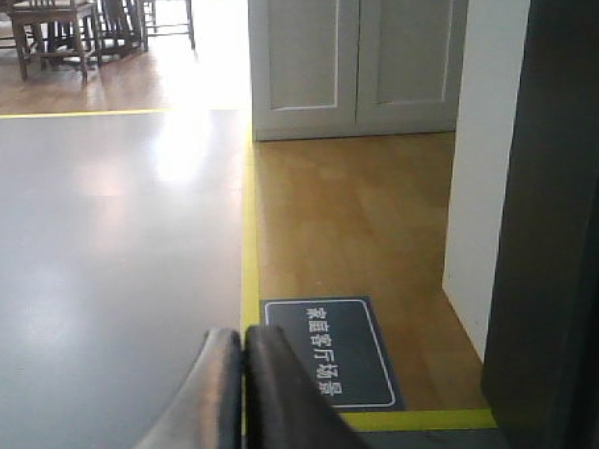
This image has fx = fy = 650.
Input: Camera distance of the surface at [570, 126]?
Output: About 100 cm
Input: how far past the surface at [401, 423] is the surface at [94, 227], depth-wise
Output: About 85 cm
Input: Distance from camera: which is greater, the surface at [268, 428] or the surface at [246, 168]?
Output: The surface at [246, 168]
